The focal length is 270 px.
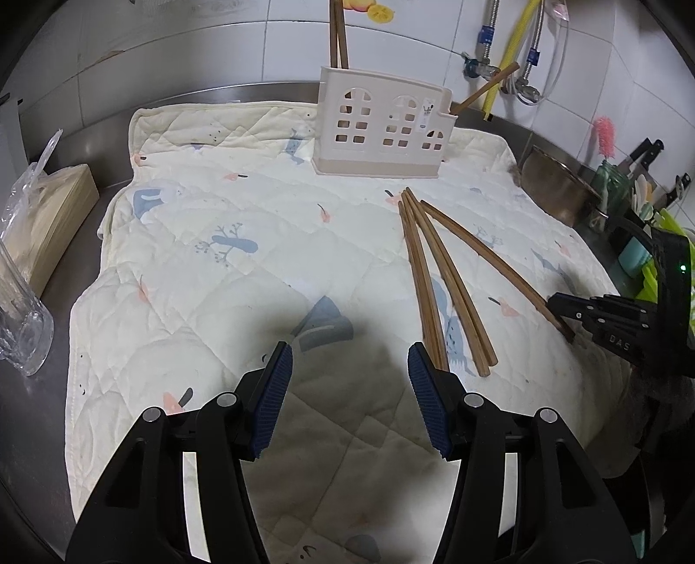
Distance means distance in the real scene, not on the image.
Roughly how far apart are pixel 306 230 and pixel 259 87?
0.842ft

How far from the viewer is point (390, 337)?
18.2 cm

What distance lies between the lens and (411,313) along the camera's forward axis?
199 millimetres

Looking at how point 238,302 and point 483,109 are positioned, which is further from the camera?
point 483,109

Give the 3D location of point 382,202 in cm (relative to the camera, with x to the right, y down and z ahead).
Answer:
(3.8, -9.0, 30.0)

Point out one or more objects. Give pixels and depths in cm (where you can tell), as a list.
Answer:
- brush (604, 137)
- loose chopsticks (425, 279): 21.7 cm
- clear glass jug (21, 329)
- wrapped tan pack (47, 216)
- holder (382, 126): 29.3 cm

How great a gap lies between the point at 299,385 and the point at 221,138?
0.35 metres

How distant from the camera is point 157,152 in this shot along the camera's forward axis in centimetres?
28.4

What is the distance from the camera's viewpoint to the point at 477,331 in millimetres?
188

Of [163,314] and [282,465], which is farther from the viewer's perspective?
[163,314]

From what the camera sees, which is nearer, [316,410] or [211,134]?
[316,410]

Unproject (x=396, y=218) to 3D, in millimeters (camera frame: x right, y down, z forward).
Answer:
(51, -68, 284)

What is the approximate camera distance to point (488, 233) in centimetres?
29.4

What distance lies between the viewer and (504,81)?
0.39 metres

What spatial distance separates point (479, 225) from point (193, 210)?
33.6 cm

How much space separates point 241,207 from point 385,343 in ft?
0.66

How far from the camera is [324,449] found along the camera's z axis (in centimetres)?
12.5

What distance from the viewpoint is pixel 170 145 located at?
289mm
